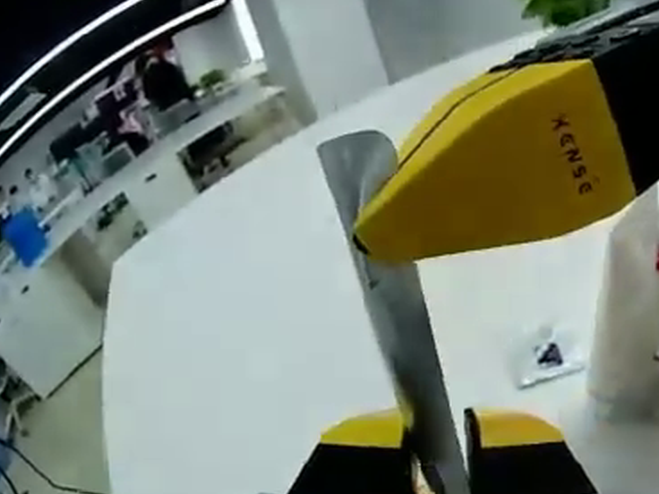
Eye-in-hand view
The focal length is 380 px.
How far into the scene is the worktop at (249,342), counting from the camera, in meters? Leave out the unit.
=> 0.45
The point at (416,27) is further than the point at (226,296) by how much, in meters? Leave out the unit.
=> 2.16
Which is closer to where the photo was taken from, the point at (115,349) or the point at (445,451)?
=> point at (445,451)
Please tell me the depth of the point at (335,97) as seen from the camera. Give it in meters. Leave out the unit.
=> 2.68
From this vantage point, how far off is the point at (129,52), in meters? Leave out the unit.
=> 4.03
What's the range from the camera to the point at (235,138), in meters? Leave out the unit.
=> 3.20
